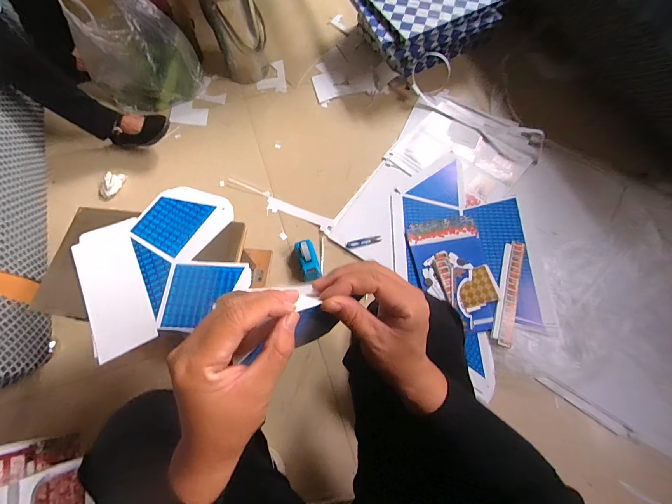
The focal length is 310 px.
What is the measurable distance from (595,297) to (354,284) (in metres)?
0.902

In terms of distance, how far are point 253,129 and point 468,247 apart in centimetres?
80.8

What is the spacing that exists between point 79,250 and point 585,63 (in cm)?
159.1

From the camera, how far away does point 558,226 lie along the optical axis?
3.138 ft

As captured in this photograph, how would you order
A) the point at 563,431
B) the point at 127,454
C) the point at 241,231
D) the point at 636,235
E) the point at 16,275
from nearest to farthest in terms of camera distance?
the point at 127,454, the point at 241,231, the point at 16,275, the point at 563,431, the point at 636,235

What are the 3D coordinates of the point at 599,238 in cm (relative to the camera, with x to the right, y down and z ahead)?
(75.4, -3.7, 88.2)

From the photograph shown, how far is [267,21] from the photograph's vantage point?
1278mm

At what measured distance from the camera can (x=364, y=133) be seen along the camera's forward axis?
3.536ft

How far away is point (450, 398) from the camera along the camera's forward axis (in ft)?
1.196

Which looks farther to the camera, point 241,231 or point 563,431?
point 563,431

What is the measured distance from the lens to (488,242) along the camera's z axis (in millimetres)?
895

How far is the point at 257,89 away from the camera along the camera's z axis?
115.0 cm

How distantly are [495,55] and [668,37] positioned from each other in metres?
0.477

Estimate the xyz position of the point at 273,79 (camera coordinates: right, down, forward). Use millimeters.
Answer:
(-234, -645, 1152)

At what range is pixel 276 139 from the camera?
1.058 m

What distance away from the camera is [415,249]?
88.5 cm

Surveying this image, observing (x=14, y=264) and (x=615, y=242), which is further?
(x=615, y=242)

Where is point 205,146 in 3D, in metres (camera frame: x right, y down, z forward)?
(-0.439, -0.357, 1.039)

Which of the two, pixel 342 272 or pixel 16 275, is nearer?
pixel 342 272

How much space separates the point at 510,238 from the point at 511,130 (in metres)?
0.411

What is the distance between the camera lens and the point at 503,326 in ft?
2.640

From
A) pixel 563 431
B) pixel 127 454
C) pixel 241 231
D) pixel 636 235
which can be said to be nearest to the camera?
pixel 127 454

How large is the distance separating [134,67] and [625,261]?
164.5cm
